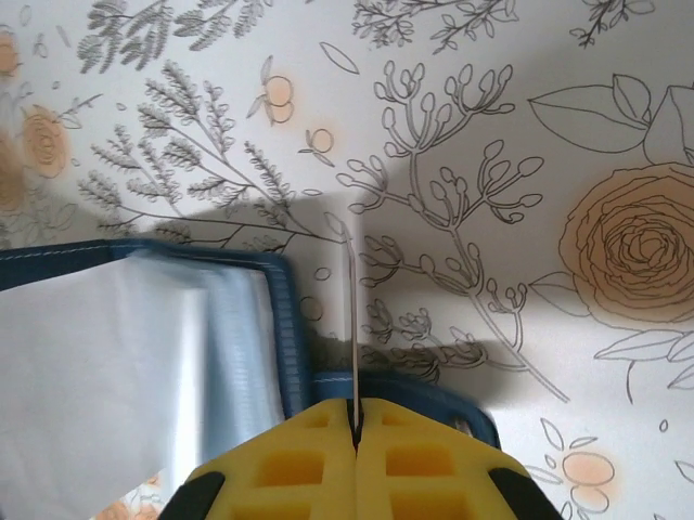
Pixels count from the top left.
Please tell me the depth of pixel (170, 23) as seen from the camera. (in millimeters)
136 mm
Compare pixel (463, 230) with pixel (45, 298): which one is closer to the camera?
Pixel (463, 230)
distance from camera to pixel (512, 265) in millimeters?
113 mm
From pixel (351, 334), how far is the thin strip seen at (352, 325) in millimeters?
3 mm
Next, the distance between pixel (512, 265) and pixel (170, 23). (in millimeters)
131 mm
